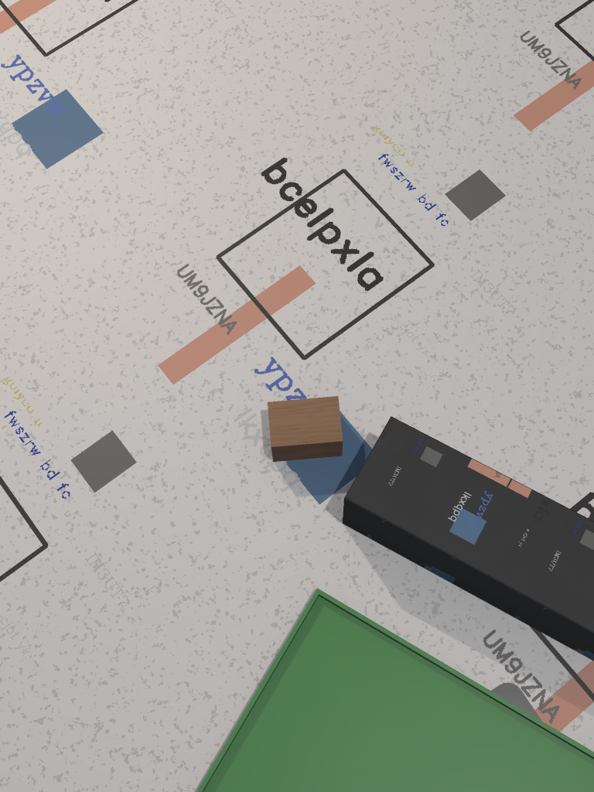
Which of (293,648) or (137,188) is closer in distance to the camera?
(293,648)

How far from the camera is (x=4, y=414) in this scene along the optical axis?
2.555ft

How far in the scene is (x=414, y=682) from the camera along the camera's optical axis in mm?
700

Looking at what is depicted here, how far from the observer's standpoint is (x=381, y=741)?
0.687 metres

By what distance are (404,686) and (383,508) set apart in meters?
0.124

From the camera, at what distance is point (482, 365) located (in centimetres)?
78.4

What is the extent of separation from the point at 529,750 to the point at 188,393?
0.343 metres

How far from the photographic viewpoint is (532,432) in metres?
0.764

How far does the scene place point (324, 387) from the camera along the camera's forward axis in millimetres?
780

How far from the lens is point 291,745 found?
2.254 feet

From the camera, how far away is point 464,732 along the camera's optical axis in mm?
688

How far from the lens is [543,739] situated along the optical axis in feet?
2.247

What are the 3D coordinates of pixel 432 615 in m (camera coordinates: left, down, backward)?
(-0.093, 0.150, -0.718)

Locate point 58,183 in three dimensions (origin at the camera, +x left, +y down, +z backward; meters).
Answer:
(0.193, -0.172, -0.849)

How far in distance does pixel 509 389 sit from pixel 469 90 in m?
0.268

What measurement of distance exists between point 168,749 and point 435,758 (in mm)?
175

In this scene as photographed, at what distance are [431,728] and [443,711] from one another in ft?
0.044

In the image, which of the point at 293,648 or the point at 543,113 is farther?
the point at 543,113

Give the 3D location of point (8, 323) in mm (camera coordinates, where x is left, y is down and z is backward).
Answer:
(221, -55, -805)

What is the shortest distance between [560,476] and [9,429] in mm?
403
